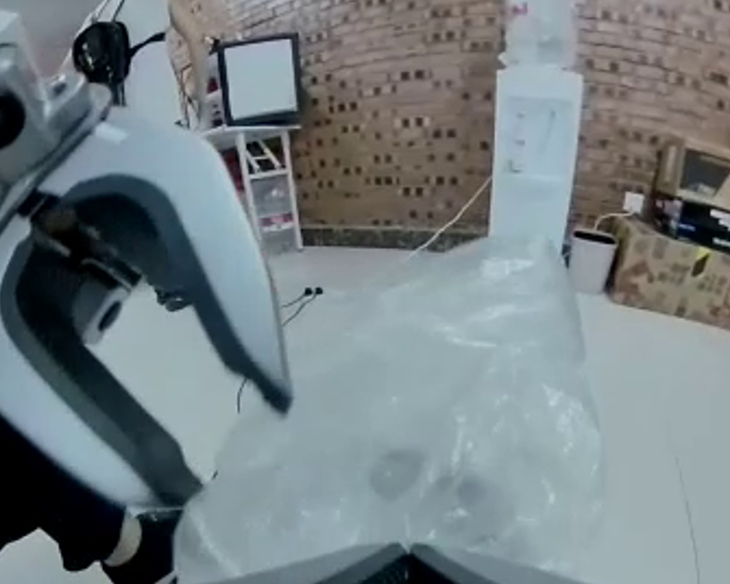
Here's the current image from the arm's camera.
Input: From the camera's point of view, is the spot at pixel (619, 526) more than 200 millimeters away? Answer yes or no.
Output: Yes.
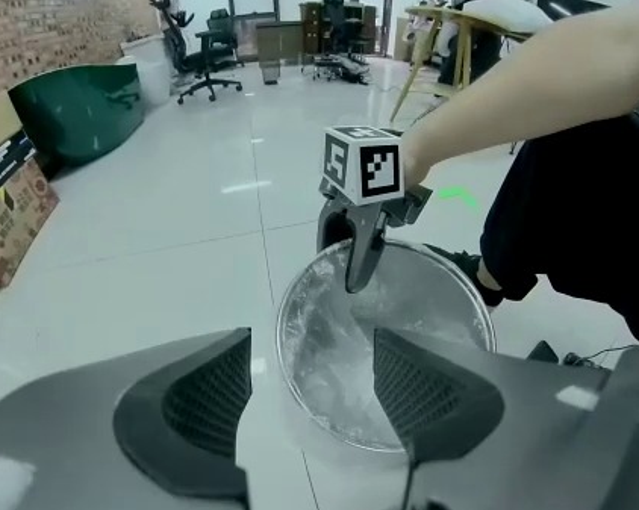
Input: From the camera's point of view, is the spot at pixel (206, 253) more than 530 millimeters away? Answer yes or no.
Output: Yes.
